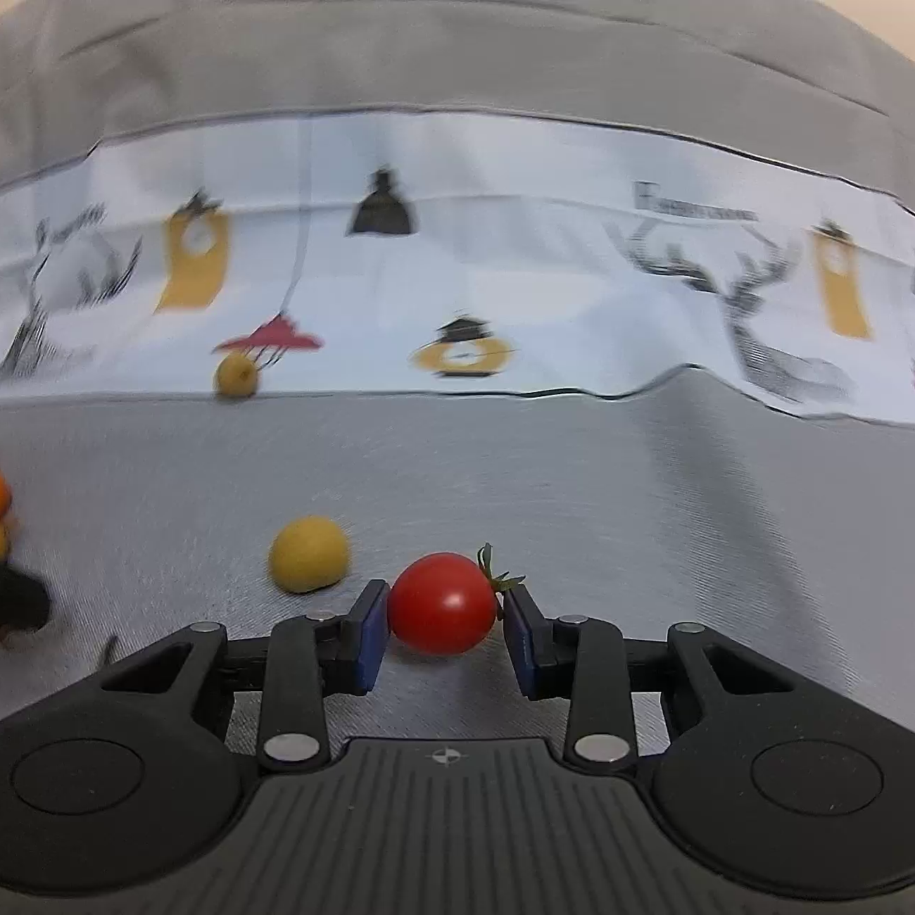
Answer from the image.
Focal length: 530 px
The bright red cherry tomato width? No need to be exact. 28 millimetres
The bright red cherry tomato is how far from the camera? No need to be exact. 129 millimetres
